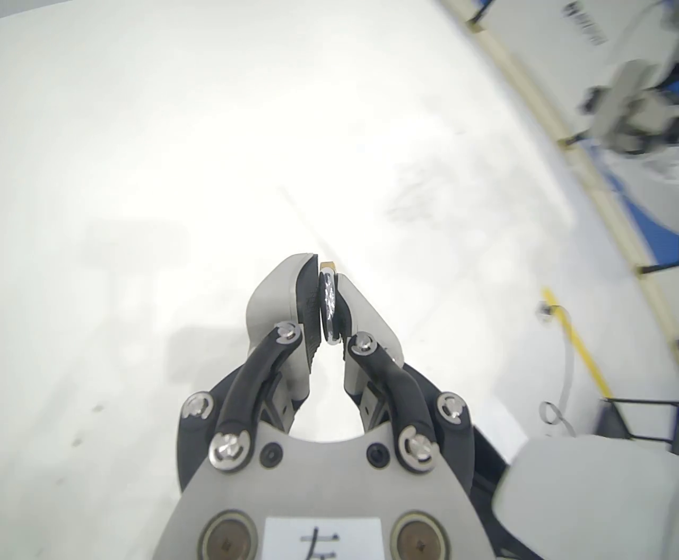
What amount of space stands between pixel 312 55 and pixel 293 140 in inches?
5.42

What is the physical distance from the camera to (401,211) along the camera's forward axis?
0.30m

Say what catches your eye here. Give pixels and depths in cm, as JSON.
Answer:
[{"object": "lock", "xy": [329, 300], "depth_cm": 11.2}]

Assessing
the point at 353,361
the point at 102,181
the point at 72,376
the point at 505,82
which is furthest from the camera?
the point at 505,82

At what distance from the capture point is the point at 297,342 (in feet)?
0.28

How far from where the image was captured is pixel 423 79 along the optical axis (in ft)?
1.26

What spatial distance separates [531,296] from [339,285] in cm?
40.3

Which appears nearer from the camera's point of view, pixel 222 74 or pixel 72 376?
pixel 72 376

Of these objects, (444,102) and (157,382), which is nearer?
(157,382)

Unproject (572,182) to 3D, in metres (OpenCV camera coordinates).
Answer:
(2.295, -0.934, 2.251)

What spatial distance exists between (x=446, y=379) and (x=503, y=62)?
11.049 ft

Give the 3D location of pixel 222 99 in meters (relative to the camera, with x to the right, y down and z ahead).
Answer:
(-0.106, -0.178, 0.240)

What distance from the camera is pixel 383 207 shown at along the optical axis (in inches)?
11.30

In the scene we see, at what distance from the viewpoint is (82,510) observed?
140 millimetres

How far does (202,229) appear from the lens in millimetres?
208

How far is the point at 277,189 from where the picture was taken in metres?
0.24

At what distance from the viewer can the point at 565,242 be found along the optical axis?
1.553 feet

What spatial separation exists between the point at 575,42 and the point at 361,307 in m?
3.30
